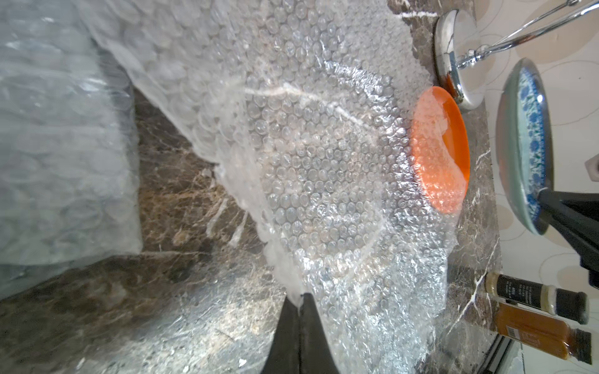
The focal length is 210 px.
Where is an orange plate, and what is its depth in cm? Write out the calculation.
Position in the image: (440, 138)
Endpoints: (432, 87), (448, 213)
Size in the image = √((448 - 432)² + (213 - 87)²) = 127 px
Physical size ≈ 14.7 cm
Distance = focal length × physical size / size in the image = 210 × 14.7 / 127 = 24.3 cm
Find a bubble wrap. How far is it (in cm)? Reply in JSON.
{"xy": [288, 84], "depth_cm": 16.3}
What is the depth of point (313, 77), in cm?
17.7
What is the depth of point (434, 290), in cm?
27.3
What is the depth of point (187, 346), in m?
0.117
